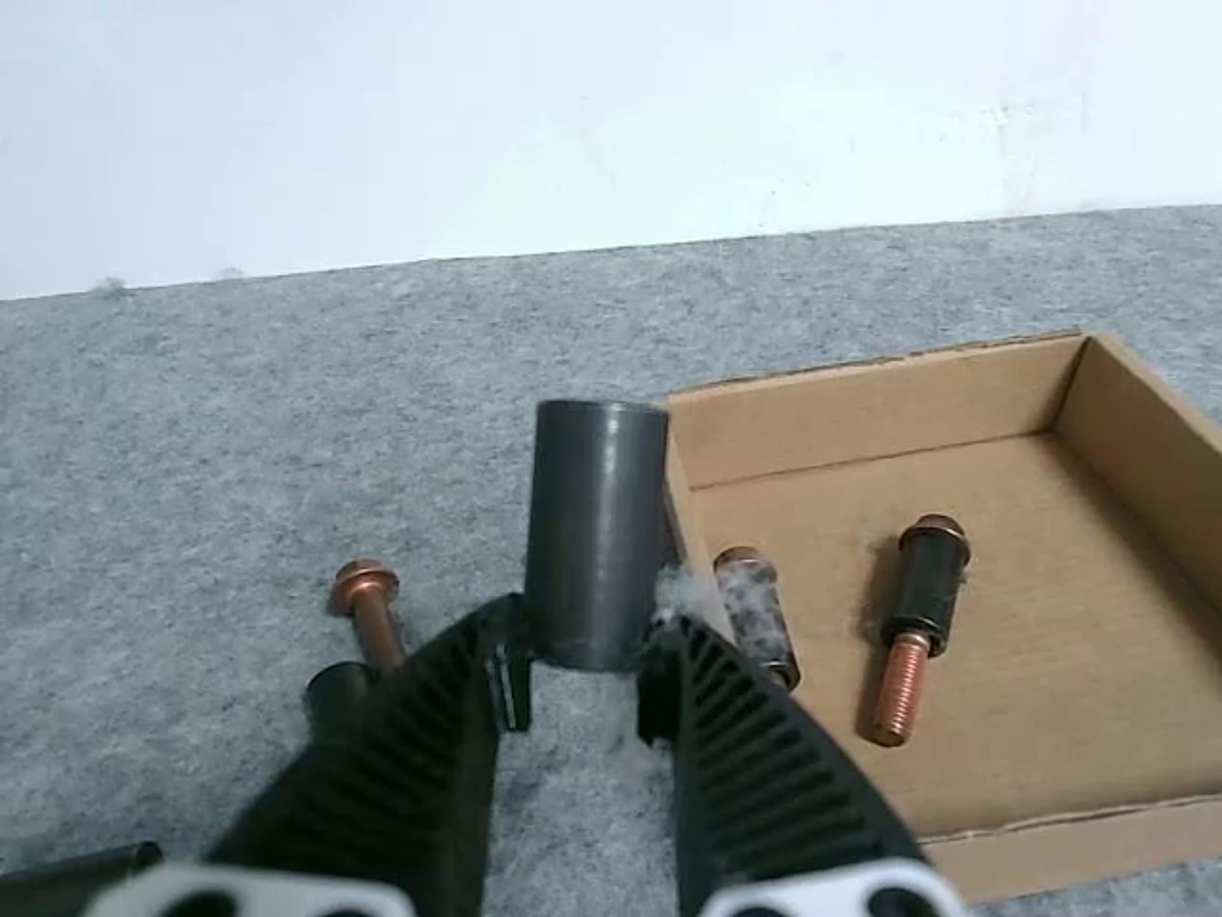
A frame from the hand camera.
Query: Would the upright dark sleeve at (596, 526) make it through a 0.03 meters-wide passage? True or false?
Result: True
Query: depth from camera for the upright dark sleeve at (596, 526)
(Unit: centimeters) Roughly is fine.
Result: 12 centimeters
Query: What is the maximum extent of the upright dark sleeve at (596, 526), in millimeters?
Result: 37 millimeters
